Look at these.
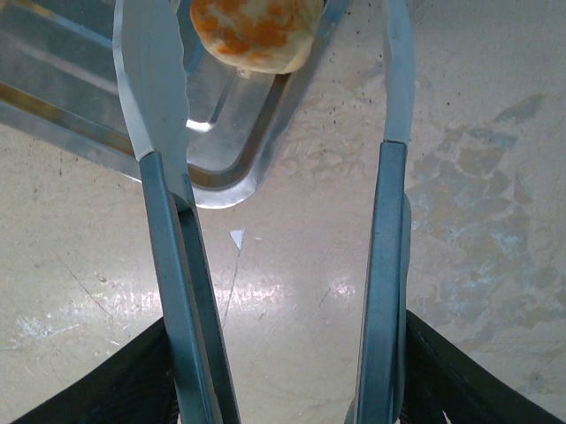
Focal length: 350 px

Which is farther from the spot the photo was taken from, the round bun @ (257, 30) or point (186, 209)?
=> round bun @ (257, 30)
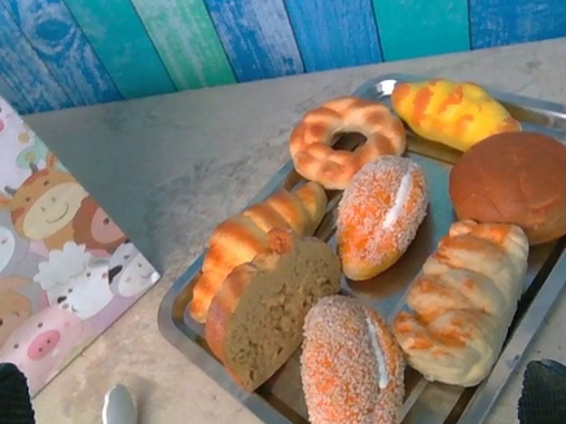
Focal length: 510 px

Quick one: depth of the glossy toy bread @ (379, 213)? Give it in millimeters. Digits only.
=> 368
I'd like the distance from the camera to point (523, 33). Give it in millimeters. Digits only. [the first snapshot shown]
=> 206
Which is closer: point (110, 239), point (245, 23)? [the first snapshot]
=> point (245, 23)
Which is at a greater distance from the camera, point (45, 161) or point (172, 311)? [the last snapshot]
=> point (172, 311)
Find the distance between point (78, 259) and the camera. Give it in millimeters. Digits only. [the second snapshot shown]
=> 397
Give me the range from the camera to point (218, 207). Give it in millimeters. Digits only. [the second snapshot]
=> 503
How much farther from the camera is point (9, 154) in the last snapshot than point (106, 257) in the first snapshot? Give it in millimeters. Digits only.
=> 101
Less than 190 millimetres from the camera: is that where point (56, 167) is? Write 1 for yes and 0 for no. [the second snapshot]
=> 0
